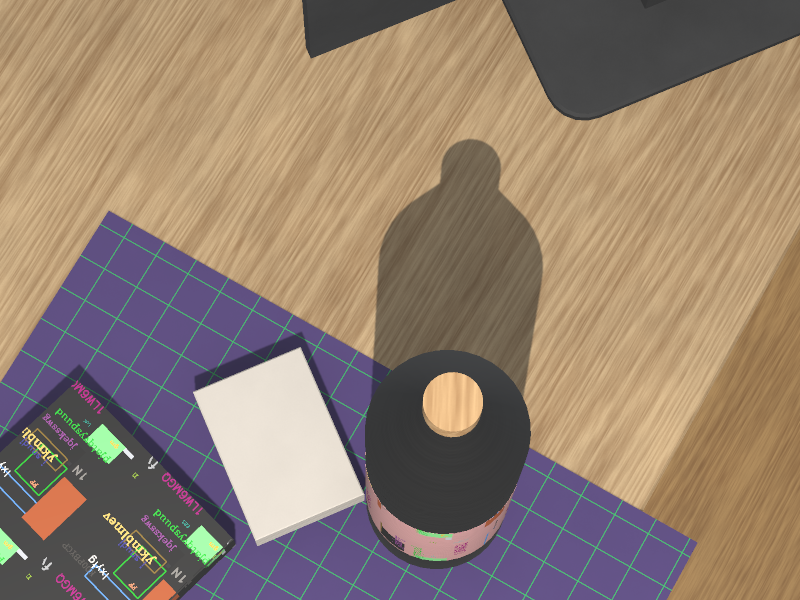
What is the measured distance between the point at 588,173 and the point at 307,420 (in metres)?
0.25

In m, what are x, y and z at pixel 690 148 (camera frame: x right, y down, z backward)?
(0.189, -0.099, -1.509)

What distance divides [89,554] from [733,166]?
48.3cm

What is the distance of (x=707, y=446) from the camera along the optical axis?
231.9cm

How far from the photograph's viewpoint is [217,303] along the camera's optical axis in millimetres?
1479

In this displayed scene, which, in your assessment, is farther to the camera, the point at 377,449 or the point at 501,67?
the point at 501,67

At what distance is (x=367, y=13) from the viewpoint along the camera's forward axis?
1391 mm

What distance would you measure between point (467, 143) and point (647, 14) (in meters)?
0.15

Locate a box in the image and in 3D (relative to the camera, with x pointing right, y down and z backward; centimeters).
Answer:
[279, 446], at (-7.5, 9.1, -143.1)

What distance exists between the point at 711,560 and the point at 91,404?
100.9 centimetres

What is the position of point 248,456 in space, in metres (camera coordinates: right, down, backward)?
(-0.094, 0.097, -1.429)

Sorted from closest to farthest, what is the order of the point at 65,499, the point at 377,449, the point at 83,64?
the point at 377,449 < the point at 65,499 < the point at 83,64

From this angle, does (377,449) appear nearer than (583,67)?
Yes

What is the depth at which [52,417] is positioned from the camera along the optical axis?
56.44 inches

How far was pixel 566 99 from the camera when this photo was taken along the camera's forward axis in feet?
4.94

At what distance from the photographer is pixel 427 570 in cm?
144.0

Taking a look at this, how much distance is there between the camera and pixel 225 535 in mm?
1417

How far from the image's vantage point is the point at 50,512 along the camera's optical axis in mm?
1420
